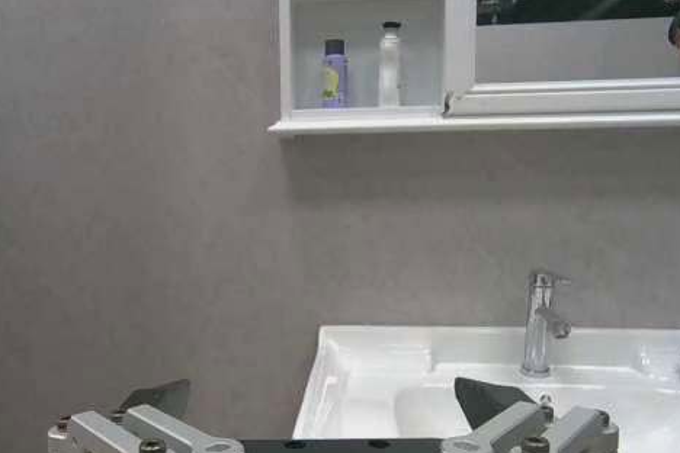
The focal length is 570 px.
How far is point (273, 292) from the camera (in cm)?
106.8
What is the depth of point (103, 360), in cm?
111.6
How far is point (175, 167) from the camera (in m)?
1.05
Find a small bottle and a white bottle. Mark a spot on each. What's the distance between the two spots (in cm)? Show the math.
Small bottle: at (336, 66), depth ≈ 93.5 cm
White bottle: at (390, 47), depth ≈ 92.9 cm
Gap in the image plane ≈ 9.2 cm
Depth gap = 93.5 − 92.9 = 0.6 cm
Total distance = √(gap in the image plane² + depth gap²) = √(9.2² + 0.6²) = 9.2 cm
